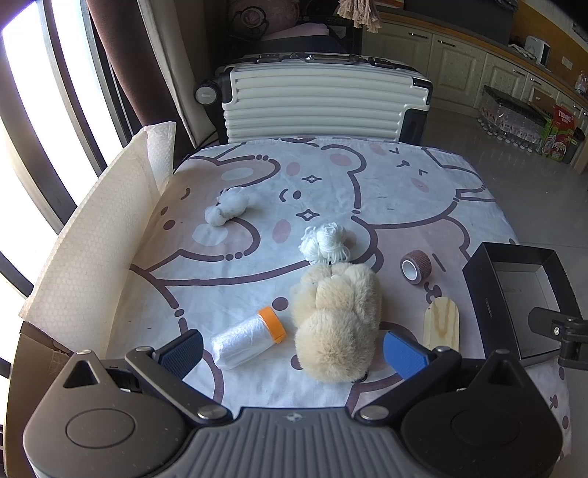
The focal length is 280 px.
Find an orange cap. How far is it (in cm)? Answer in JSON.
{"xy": [274, 325], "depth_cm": 30.3}
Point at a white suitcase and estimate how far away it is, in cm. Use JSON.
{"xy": [272, 95], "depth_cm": 50.7}
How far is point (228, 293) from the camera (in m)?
0.372
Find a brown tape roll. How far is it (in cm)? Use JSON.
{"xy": [415, 264], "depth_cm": 34.1}
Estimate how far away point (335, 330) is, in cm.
25.4
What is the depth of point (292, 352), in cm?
32.2
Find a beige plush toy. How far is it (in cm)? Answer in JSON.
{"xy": [335, 301], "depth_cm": 27.9}
